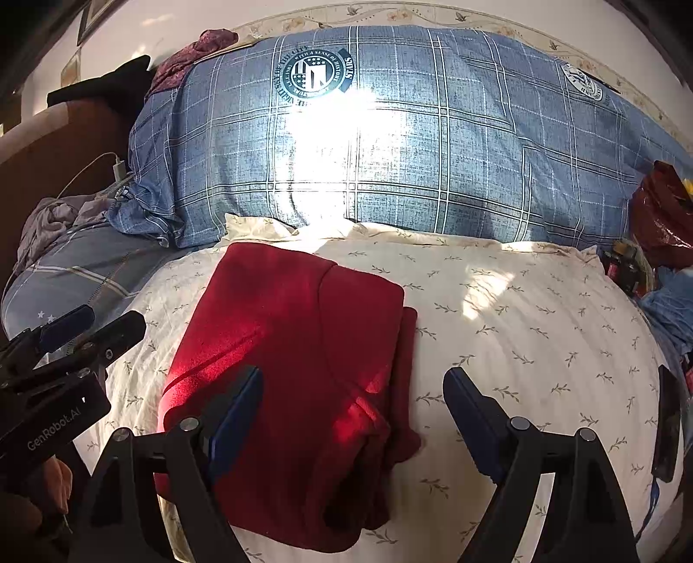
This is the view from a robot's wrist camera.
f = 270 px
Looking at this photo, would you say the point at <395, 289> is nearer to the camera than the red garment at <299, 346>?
No
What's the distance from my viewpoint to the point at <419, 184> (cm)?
Approximately 41.0 cm.
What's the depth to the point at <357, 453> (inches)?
Somewhere near 5.4 in.
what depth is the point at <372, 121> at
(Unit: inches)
Approximately 15.2 in.
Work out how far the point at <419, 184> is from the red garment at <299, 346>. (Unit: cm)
It comes to 34.9 cm.
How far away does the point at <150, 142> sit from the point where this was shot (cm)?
Maybe 43.1 cm.
